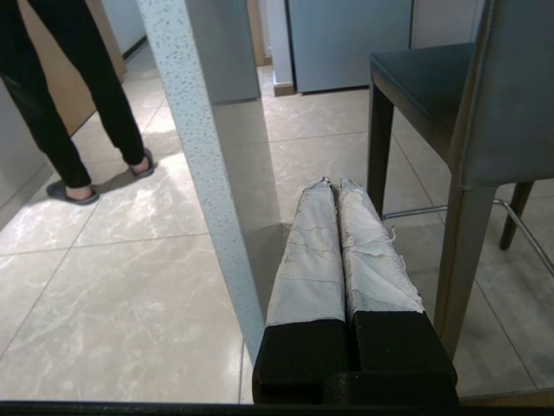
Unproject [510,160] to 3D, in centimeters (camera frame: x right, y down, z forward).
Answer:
(24.5, -4.9, 37.7)

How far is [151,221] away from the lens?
1368 mm

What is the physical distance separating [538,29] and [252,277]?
41.7 cm

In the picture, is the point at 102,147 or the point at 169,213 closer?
the point at 169,213

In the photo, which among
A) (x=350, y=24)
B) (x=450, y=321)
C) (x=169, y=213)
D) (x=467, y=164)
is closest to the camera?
(x=467, y=164)

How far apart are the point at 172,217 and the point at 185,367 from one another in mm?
612

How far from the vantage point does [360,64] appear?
6.669 feet

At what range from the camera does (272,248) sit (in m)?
0.790

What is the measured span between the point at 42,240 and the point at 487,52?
1.485 meters

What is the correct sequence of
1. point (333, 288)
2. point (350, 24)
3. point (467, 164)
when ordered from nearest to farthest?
point (333, 288) → point (467, 164) → point (350, 24)

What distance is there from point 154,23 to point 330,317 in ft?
1.064

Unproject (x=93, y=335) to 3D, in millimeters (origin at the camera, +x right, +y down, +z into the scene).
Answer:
(-476, 332, 1002)

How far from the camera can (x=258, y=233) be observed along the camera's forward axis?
617 millimetres

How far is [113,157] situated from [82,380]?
45.91 inches

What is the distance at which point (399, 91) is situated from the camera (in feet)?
1.889

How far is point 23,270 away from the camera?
124.7cm

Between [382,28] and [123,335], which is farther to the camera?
[382,28]

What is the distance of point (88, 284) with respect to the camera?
1.158 metres

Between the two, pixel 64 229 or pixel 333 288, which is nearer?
pixel 333 288

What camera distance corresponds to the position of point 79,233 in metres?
1.379

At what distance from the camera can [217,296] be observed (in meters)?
1.049

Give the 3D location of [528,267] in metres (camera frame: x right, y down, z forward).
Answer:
(0.683, 0.160, 0.970)

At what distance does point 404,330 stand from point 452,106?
0.497 meters
